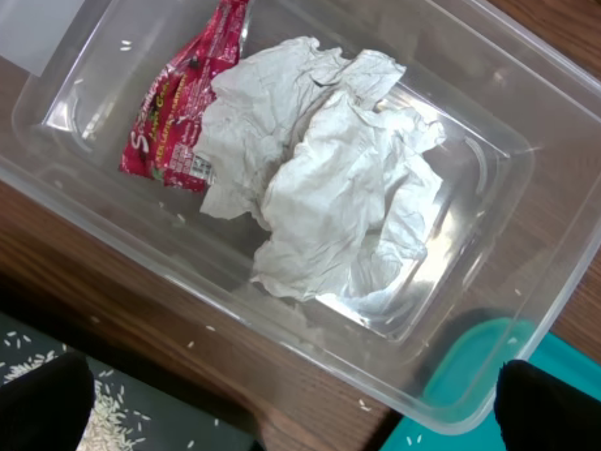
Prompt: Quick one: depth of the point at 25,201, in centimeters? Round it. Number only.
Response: 29

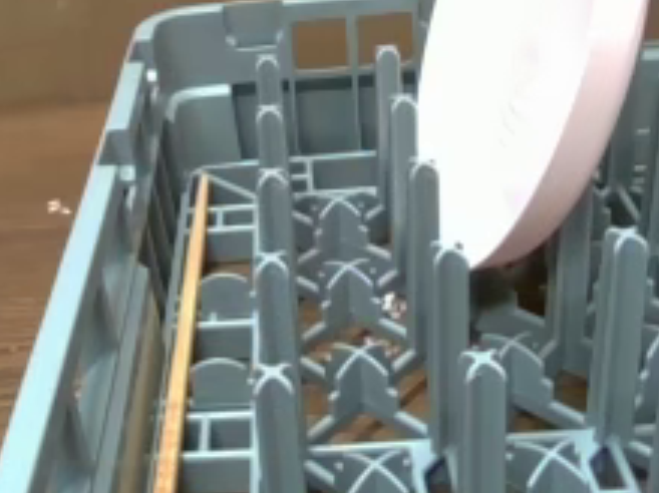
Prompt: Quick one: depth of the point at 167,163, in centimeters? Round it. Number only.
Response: 45

